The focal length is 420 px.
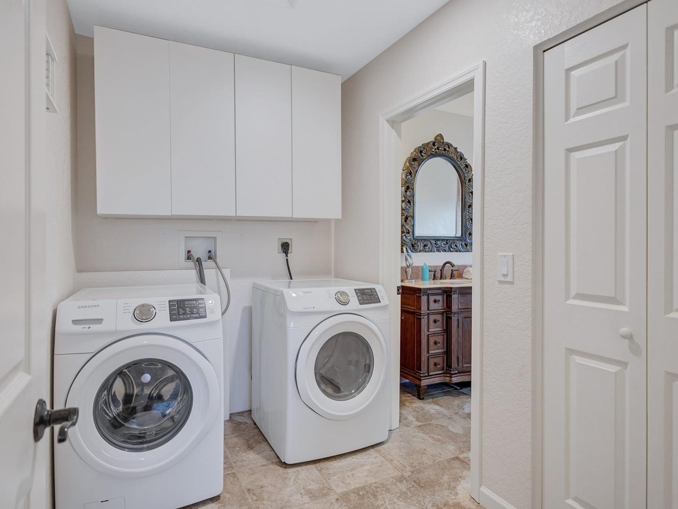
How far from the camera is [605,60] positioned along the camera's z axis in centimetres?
140

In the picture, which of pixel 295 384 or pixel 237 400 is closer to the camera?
pixel 295 384

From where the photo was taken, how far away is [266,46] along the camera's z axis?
242 centimetres

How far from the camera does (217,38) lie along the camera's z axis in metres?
2.33

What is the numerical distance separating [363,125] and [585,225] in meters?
1.64

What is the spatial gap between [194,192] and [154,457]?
1.31 meters

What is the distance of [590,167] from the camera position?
1442mm

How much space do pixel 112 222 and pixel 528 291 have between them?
88.9 inches

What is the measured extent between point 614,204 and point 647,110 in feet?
0.98

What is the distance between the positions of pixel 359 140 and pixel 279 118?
57cm

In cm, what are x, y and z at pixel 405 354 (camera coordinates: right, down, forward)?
(51, 77, 323)

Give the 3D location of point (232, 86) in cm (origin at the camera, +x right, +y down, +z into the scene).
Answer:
(-61, -96, 237)

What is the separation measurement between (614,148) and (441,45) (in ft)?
3.39

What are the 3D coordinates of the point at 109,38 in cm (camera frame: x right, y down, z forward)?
(-115, -108, 208)

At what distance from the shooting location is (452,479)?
6.68 feet

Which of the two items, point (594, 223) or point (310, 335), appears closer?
point (594, 223)

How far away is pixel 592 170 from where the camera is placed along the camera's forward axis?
1.44m

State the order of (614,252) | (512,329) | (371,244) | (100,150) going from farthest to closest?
(371,244)
(100,150)
(512,329)
(614,252)

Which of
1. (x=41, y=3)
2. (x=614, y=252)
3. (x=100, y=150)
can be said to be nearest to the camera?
(x=41, y=3)

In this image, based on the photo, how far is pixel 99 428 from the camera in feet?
5.44

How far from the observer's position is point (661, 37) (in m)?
1.24

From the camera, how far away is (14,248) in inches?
23.1

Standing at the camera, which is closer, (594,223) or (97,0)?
(594,223)
